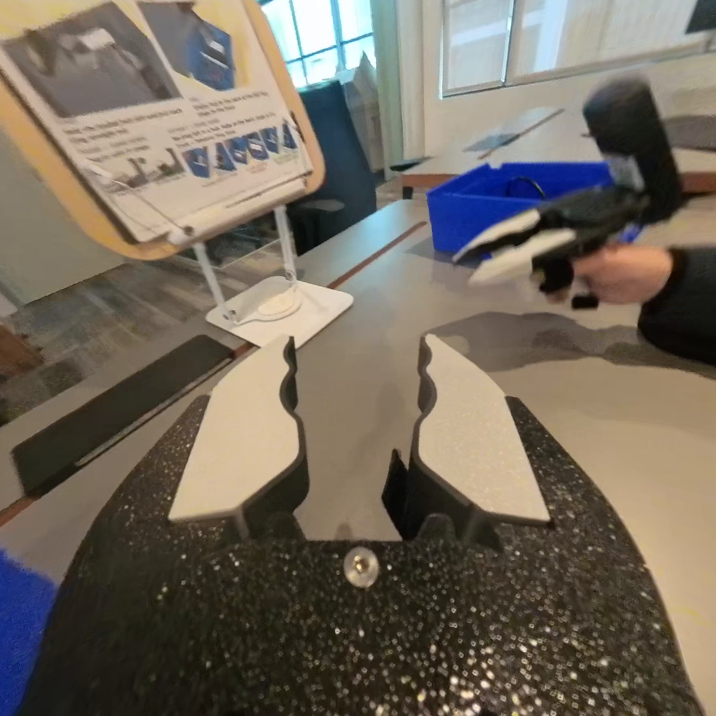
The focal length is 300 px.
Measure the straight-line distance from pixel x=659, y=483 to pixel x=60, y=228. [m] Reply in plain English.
Somewhere around 3.99 m.

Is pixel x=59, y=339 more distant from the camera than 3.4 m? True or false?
false

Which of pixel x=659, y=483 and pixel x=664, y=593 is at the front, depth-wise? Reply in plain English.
Pixel x=664, y=593 is closer.

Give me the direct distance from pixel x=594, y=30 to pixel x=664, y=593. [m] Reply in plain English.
About 4.26 m, straight-line.

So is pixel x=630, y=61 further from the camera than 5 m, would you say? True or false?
false

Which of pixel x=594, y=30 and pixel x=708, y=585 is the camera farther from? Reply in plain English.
Pixel x=594, y=30 sits farther back.

